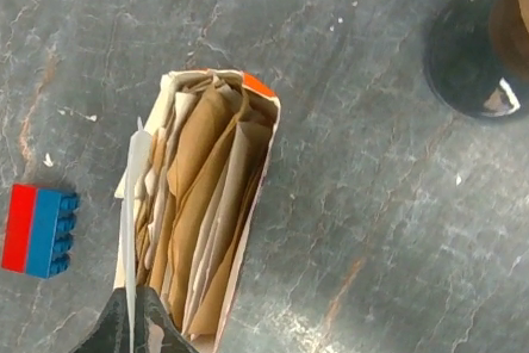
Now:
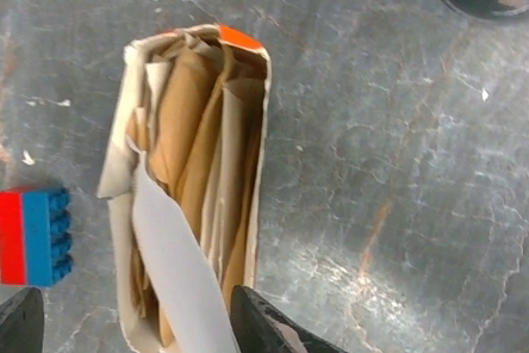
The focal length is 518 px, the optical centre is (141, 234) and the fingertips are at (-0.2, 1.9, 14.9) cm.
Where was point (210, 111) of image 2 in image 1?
[221, 142]
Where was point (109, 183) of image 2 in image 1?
[127, 185]
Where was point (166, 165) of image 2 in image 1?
[176, 179]
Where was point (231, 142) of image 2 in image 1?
[235, 173]
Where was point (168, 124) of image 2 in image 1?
[185, 146]
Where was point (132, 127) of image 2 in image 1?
[153, 142]
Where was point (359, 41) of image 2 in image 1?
[358, 113]
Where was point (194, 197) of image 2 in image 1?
[195, 214]
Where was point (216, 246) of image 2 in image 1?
[206, 258]
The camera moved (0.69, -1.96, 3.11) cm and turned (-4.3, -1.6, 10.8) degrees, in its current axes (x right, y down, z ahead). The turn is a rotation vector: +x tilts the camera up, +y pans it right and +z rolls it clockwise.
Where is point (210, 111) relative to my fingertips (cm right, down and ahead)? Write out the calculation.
In image 1: (221, 142)
Lens distortion: small
Without the rotation = (221, 142) rotated by (4.3, 1.6, -10.8) degrees = (215, 86)
Disparity in y = 86 - 111 = -25 px
Pixels from centre = 86 - 234 = -148 px
Depth = (focal length · move down - pixels from centre · move ahead) / disparity = (518 · (-1.96) - (-148) · 3.11) / (-25) = (-1015.28 - (-460.28)) / (-25) = -555 / (-25) = 22.2 cm
Right of the camera = (x - centre x) · depth / focal length = (210 - 141) · 22.2 / 518 = 3.0 cm
Down from the camera = (y - centre y) · depth / focal length = (111 - 234) · 22.2 / 518 = -5.3 cm
Offset = (right, down, depth) - fingertips = (3.0, -5.3, 22.2) - (-0.2, 1.9, 14.9) = (3.2, -7.2, 7.3) cm
Is that point where the fingertips would close? no
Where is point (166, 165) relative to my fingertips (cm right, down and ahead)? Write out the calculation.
In image 1: (176, 179)
Lens distortion: small
Without the rotation = (176, 179) rotated by (4.3, 1.6, -10.8) degrees = (176, 132)
Disparity in y = 132 - 165 = -33 px
Pixels from centre = 132 - 234 = -102 px
Depth = (focal length · move down - pixels from centre · move ahead) / disparity = (518 · (-1.96) - (-102) · 3.11) / (-33) = (-1015.28 - (-317.22)) / (-33) = -698.06 / (-33) = 21.2 cm
Right of the camera = (x - centre x) · depth / focal length = (166 - 141) · 21.2 / 518 = 1.0 cm
Down from the camera = (y - centre y) · depth / focal length = (165 - 234) · 21.2 / 518 = -2.8 cm
Offset = (right, down, depth) - fingertips = (1.0, -2.8, 21.2) - (-0.2, 1.9, 14.9) = (1.2, -4.7, 6.3) cm
Is that point where the fingertips would close? no
